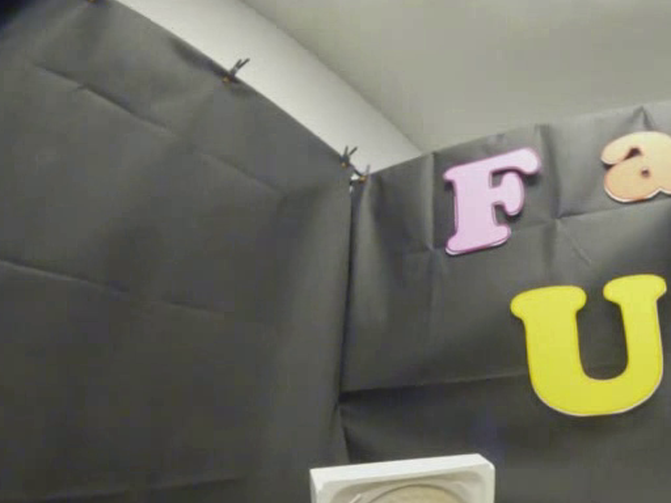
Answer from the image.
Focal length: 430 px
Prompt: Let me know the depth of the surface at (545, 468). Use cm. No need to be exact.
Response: 68

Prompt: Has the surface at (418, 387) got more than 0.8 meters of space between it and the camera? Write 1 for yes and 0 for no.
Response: 1

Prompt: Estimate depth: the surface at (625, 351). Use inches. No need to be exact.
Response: 27

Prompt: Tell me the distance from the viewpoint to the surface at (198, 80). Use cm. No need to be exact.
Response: 104

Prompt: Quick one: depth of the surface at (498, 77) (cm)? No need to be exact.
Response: 235

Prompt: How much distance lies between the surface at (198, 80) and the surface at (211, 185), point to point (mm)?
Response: 360

